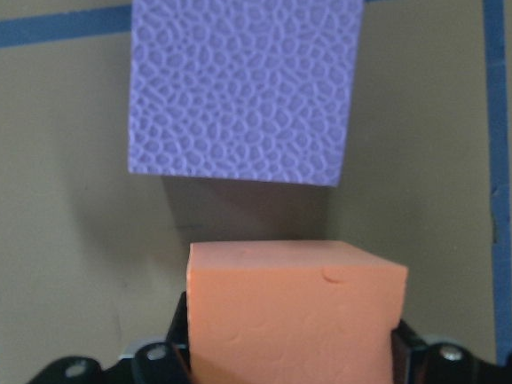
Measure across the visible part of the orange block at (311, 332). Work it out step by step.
True size ≈ 5.9 cm
Edges: (189, 332), (389, 332)
Size in the image = 389 - 189 = 200 px
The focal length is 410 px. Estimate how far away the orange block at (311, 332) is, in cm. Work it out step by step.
Depth = focal length * true size / size in the image = 410 * 5.9 / 200 = 12.1 cm
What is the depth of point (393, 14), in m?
0.172
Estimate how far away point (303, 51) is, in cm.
10.6
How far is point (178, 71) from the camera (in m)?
0.104
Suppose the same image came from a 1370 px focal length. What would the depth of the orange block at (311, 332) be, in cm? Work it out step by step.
Depth = focal length * true size / size in the image = 1370 * 5.9 / 200 = 40.4 cm
